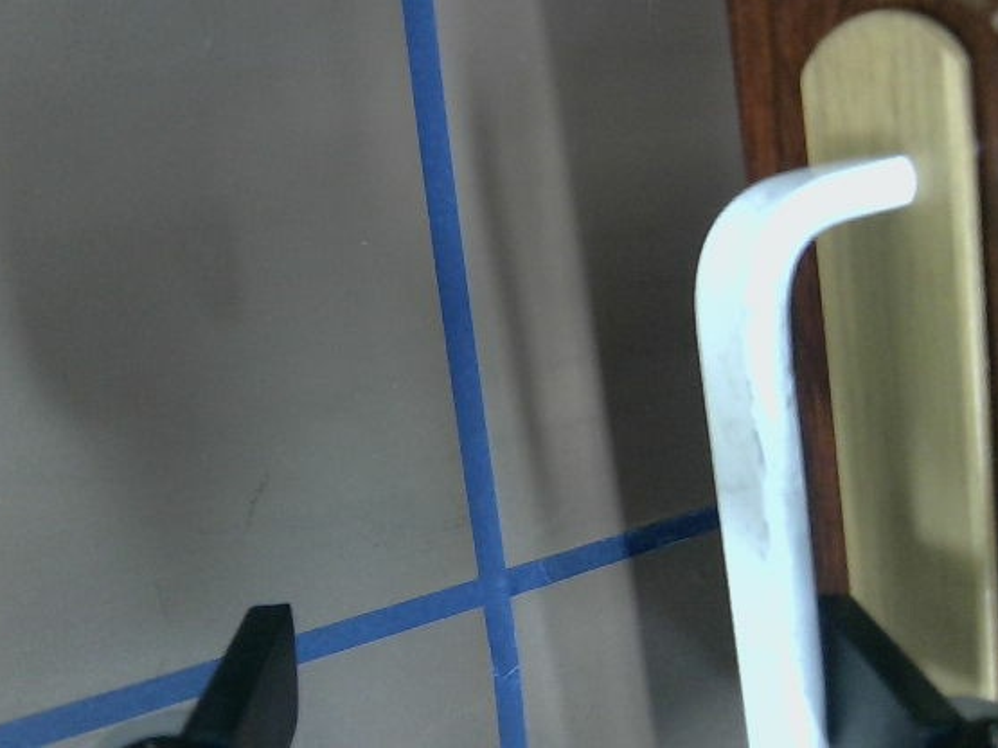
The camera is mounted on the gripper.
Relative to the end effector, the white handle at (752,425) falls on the right.
